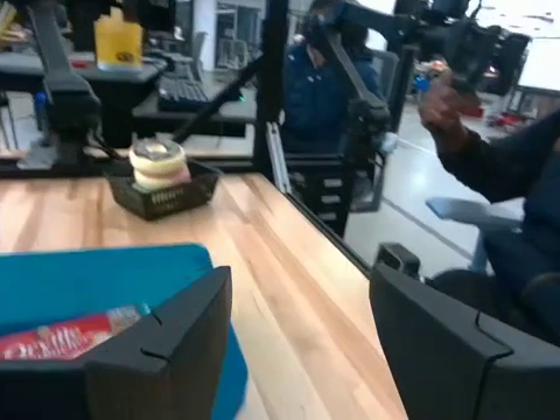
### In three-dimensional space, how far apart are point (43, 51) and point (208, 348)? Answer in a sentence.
The distance of point (43, 51) from point (208, 348) is about 73.2 centimetres.

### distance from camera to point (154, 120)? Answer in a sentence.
The camera is separated from point (154, 120) by 94.8 centimetres.

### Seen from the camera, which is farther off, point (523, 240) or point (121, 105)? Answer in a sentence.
Looking at point (523, 240) and point (121, 105), the one further back is point (121, 105).

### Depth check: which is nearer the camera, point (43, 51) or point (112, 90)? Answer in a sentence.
When point (43, 51) and point (112, 90) are compared by distance to the camera, the closer is point (43, 51).

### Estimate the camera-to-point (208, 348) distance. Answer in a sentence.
Along the camera's viewing axis, point (208, 348) is 7.7 centimetres out.

